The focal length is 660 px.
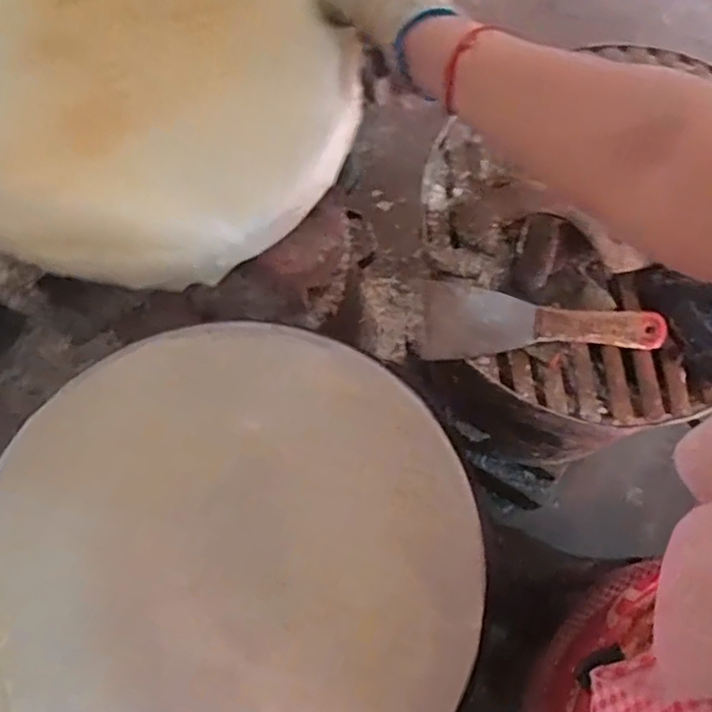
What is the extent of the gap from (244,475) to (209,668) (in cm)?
13.5

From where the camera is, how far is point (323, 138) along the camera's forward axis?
60.8cm

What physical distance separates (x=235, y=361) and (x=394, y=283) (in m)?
0.98

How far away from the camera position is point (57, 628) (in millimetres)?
473

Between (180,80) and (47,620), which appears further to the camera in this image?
(180,80)

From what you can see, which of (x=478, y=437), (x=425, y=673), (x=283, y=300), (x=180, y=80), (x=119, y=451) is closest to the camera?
(x=425, y=673)

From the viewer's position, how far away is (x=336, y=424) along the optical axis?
0.51 metres

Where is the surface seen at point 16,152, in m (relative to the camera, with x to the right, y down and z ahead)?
(-0.271, -0.162, 0.568)

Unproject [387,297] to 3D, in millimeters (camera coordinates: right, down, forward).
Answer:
(74, -128, 1466)

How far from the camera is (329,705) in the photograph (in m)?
0.45

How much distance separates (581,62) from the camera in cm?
41.0

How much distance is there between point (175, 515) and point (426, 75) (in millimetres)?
374

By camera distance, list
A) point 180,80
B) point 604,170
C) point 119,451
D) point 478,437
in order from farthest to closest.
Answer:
point 478,437, point 180,80, point 119,451, point 604,170

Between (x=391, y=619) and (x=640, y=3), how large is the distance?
69.43 inches

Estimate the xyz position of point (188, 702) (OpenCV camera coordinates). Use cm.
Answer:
(-11.5, 23.9, 45.4)

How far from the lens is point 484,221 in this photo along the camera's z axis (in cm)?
61.3

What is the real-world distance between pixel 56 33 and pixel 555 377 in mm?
542

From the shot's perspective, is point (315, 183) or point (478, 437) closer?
point (315, 183)

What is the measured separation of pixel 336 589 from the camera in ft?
1.54

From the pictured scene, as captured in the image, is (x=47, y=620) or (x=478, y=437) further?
(x=478, y=437)

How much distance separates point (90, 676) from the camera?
1.506 ft

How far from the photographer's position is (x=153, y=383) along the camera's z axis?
52.9 centimetres

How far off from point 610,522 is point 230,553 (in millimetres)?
1080
